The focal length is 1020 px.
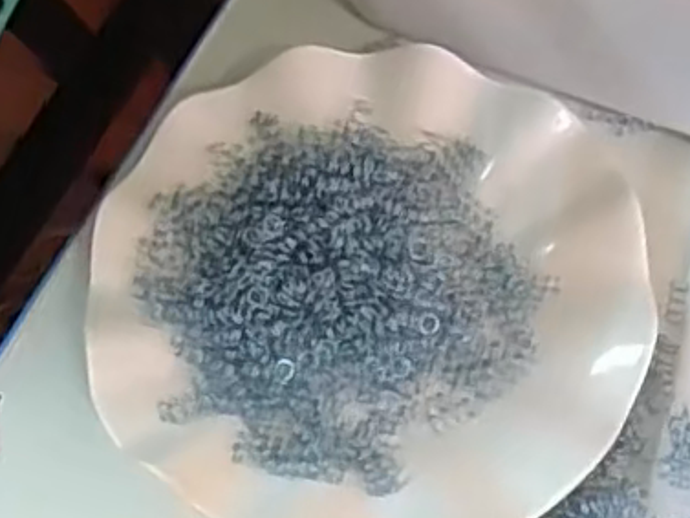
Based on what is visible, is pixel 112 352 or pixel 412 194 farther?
pixel 412 194

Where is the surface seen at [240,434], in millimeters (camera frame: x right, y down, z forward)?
(-33, 56, 324)

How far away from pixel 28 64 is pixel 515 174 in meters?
0.283

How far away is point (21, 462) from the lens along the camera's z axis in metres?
0.340

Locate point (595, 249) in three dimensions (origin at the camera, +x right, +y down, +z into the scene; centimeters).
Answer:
(8.7, -0.3, 35.3)

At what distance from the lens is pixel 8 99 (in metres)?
0.527

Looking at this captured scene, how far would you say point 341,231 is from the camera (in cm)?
34.2

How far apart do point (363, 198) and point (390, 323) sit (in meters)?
0.045

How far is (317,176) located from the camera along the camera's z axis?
354 mm

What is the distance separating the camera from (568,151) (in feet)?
1.202

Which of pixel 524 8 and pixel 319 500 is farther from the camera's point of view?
pixel 524 8

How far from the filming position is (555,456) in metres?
0.317

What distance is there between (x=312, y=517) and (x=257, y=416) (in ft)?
0.126

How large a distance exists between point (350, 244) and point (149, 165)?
0.080 meters

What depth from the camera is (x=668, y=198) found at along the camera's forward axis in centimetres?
38.1

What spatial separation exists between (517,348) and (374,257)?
5.8 cm

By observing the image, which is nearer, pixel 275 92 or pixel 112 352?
pixel 112 352

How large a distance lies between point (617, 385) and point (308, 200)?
4.72 inches

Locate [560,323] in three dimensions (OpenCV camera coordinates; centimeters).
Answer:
(7.4, 2.2, 34.6)

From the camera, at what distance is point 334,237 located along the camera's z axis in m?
0.342

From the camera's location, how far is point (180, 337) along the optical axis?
1.108 ft
